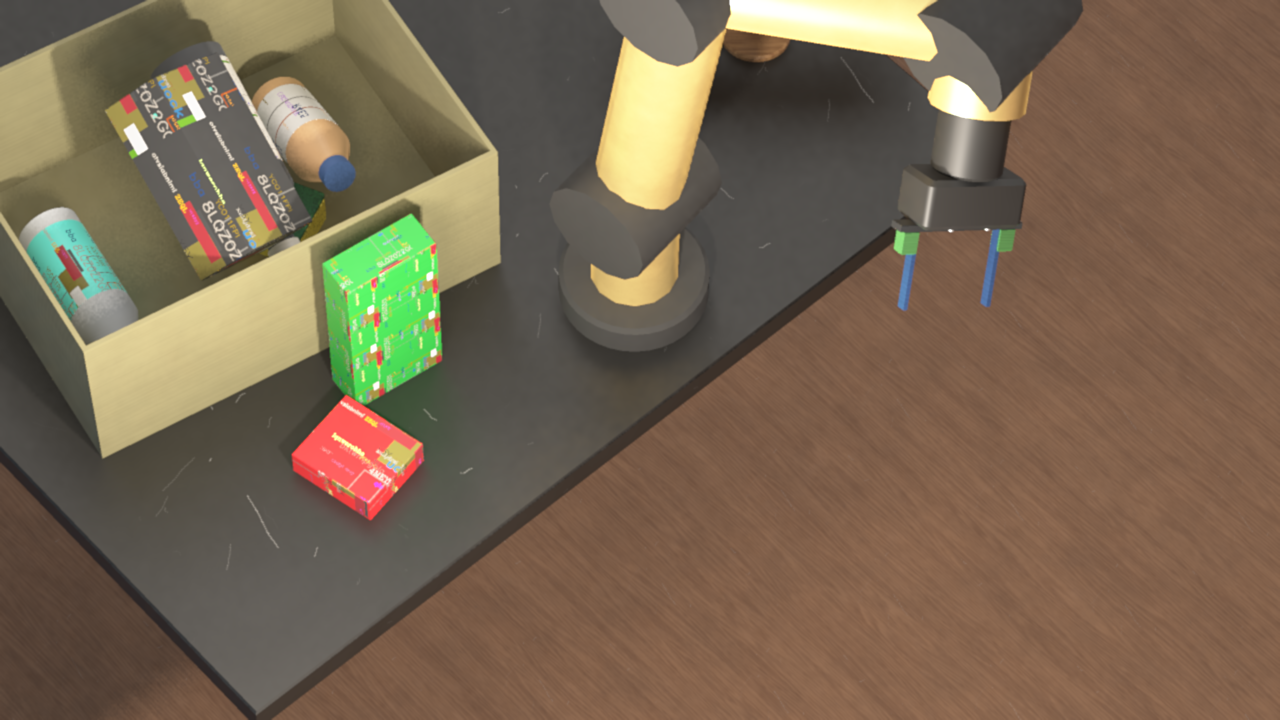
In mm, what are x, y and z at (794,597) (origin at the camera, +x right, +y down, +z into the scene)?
(159, 244, 4353)

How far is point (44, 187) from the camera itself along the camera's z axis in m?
3.822

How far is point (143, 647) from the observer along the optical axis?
4311mm

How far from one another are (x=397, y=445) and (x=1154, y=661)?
1.020 meters

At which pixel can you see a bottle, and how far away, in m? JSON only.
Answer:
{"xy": [304, 133], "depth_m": 3.752}

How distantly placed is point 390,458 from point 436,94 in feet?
1.076

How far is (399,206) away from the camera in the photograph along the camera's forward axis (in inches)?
142.74

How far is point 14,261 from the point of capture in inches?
142.68

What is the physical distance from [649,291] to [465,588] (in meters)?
0.733

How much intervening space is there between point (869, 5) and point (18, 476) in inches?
35.24

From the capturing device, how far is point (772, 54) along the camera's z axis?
391.0 centimetres

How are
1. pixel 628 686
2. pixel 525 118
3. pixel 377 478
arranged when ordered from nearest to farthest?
pixel 377 478
pixel 525 118
pixel 628 686

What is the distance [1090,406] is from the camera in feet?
14.710

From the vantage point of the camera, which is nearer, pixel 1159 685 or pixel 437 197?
pixel 437 197

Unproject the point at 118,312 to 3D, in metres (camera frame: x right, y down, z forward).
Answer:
(-0.455, -0.041, 3.687)

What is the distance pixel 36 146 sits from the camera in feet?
12.453

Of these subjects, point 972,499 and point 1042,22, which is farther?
point 972,499

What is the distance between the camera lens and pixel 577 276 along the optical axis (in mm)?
3739
